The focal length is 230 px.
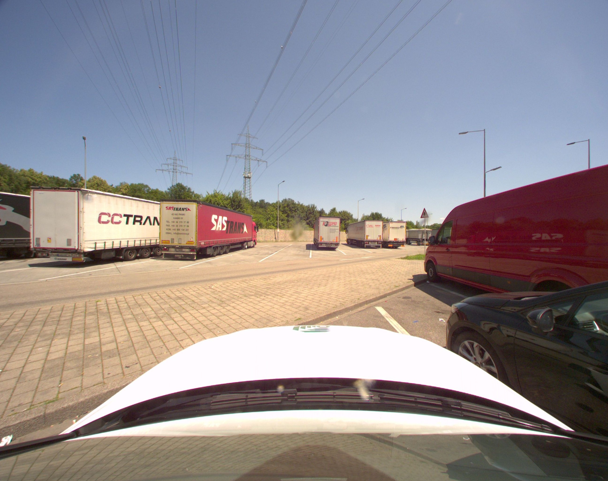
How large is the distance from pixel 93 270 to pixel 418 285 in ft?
48.6

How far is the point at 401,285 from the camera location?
708cm

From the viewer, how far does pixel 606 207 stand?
10.0 ft

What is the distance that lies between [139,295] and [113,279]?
4.76 m

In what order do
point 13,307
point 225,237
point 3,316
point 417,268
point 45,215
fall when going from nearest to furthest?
point 3,316 → point 13,307 → point 417,268 → point 45,215 → point 225,237

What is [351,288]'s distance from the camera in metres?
6.49

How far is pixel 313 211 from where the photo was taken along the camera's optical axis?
61.4 meters

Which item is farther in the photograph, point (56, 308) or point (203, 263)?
point (203, 263)

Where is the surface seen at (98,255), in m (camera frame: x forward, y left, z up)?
(12.71, 11.72, -0.90)

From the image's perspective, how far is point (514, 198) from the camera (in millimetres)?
4592

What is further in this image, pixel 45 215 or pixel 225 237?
pixel 225 237

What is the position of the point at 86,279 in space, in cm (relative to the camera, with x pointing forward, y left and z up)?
(885, 864, -156)

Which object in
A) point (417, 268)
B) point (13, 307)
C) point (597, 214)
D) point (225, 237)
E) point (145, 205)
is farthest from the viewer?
point (225, 237)

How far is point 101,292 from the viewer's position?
6548 millimetres

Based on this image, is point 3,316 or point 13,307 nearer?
point 3,316

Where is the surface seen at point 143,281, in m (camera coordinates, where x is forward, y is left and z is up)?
(8.26, 5.98, -1.52)

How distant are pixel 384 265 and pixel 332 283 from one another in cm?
563

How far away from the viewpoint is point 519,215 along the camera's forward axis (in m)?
4.40

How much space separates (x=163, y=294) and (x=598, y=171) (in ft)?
27.6

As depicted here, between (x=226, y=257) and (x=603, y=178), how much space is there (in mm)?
18549

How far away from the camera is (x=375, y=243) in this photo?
3210 cm

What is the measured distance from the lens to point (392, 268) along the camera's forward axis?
34.3 feet

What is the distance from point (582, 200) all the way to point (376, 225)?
95.5 feet
